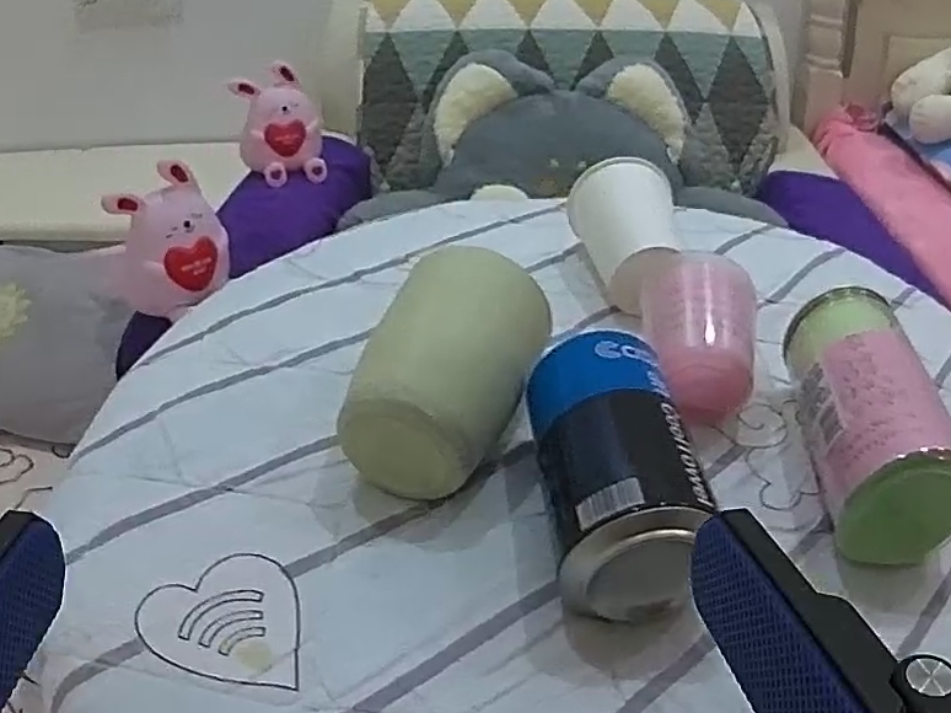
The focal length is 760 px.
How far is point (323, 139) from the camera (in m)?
1.11
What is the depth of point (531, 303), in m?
0.35
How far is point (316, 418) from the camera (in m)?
0.37
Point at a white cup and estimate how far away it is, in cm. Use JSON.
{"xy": [624, 228], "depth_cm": 43.5}
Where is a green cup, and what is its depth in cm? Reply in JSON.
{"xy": [446, 369], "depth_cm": 30.7}
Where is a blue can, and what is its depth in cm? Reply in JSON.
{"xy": [618, 473], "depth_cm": 25.0}
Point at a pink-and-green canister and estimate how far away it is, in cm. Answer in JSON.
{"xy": [876, 430], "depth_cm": 25.0}
